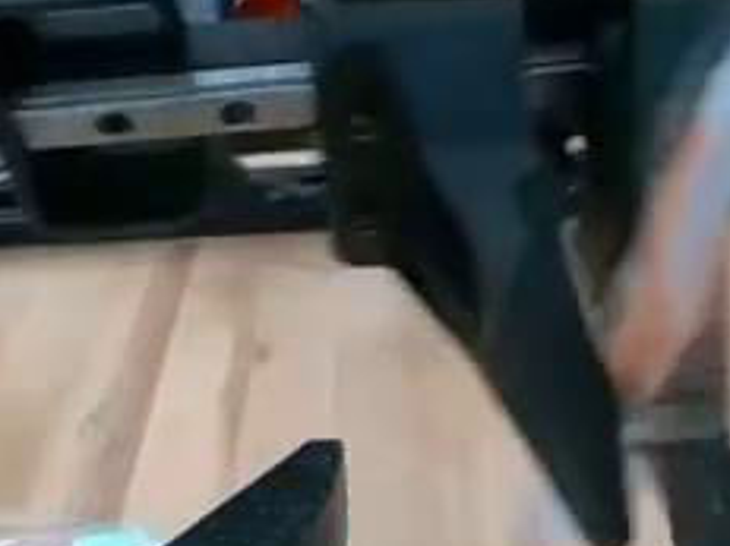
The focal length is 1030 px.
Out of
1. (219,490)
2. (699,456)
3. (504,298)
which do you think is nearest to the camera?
(699,456)

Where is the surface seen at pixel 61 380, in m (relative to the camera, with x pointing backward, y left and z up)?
(-0.549, 0.161, -0.057)

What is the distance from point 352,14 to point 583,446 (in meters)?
0.069

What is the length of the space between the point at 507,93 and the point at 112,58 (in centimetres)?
6.2

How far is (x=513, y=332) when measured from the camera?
137mm

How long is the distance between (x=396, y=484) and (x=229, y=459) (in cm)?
8.2

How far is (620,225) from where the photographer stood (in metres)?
0.152

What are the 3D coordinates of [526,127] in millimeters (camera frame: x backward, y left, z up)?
(-145, -23, 21)

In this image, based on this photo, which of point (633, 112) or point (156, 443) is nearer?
point (633, 112)

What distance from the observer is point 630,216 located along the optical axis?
149 mm

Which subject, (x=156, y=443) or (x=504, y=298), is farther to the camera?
(x=156, y=443)

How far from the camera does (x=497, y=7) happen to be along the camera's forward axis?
14.6cm

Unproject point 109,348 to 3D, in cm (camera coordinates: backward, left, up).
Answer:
(-57.6, 14.2, -4.3)

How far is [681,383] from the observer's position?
12.3 cm

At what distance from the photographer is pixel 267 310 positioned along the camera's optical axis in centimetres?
60.2

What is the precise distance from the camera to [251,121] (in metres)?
0.169

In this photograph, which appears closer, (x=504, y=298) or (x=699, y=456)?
(x=699, y=456)

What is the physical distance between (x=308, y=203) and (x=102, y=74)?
1.712 feet

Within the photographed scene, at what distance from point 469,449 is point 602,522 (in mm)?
352

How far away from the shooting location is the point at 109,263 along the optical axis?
0.666 meters

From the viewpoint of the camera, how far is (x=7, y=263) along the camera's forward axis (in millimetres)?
674

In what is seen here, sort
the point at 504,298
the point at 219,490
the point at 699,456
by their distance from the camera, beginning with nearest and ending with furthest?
the point at 699,456 → the point at 504,298 → the point at 219,490

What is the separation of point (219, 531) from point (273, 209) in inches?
24.03
